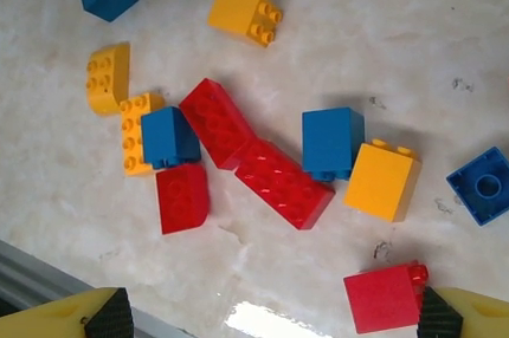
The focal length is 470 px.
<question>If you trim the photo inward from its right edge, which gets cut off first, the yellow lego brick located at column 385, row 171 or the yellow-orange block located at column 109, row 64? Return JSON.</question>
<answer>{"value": "the yellow lego brick"}</answer>
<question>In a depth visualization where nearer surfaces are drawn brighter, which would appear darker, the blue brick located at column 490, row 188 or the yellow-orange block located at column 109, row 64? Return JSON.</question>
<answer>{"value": "the yellow-orange block"}</answer>
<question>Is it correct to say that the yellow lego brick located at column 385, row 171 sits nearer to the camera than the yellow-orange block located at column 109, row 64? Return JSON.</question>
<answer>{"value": "yes"}</answer>
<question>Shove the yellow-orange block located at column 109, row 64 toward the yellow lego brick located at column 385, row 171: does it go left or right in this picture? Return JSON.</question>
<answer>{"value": "right"}</answer>
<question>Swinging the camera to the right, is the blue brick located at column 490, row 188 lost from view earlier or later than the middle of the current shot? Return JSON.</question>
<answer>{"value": "later"}</answer>
